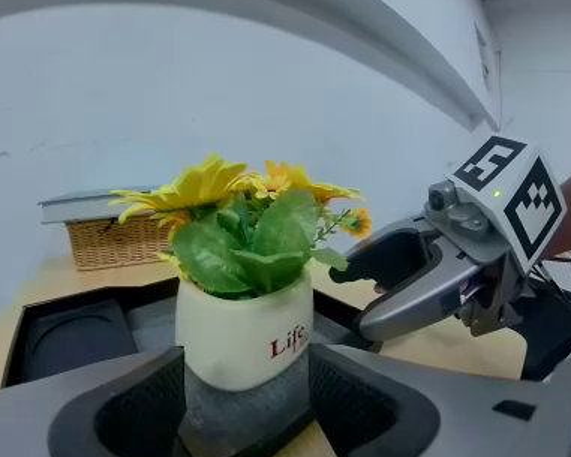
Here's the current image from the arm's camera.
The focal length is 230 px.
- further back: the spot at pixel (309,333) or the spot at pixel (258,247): the spot at pixel (309,333)
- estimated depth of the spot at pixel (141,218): 32.5 cm
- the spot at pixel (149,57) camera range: 36.3 cm
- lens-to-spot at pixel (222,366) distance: 14.0 cm
